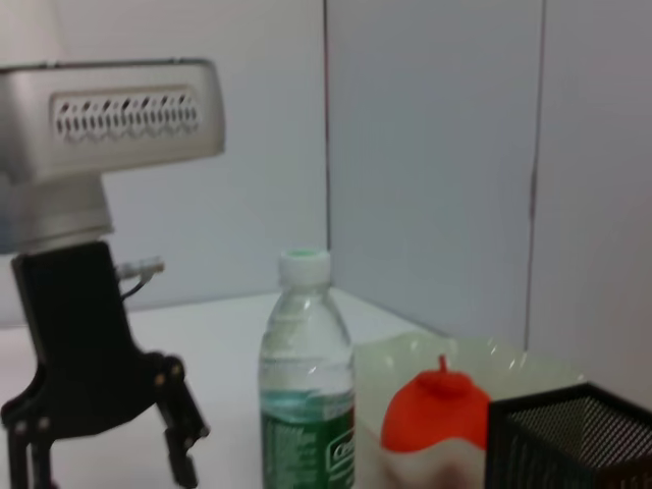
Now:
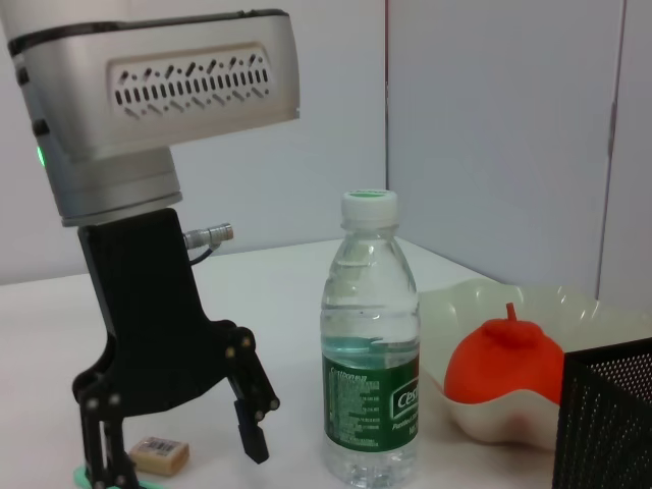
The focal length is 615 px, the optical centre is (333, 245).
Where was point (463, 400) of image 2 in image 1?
[398, 450]
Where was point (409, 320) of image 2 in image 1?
[343, 373]
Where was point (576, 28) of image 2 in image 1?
[498, 96]
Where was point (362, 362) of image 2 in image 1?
[298, 415]
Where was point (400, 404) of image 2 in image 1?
[336, 456]
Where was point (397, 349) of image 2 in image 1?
[333, 402]
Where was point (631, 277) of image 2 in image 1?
[554, 328]
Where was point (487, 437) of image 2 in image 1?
[421, 486]
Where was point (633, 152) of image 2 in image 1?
[552, 210]
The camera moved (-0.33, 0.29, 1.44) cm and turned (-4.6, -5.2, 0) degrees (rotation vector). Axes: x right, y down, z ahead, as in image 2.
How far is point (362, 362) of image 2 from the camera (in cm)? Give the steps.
Match in image 1: (298, 415)
Lens distortion: small
With the camera's turn undone = (298, 415) rotated by (4.6, 5.2, 0) degrees = (354, 363)
Disparity in x = 354 - 362 = -8 px, too small to triangulate
Depth by eye ≈ 35.1 cm
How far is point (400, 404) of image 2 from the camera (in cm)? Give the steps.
Match in image 1: (336, 456)
Lens distortion: small
With the camera's turn undone = (336, 456) rotated by (4.6, 5.2, 0) degrees = (391, 403)
Disparity in x = 391 - 400 = -9 px, too small to triangulate
Depth by eye ≈ 35.9 cm
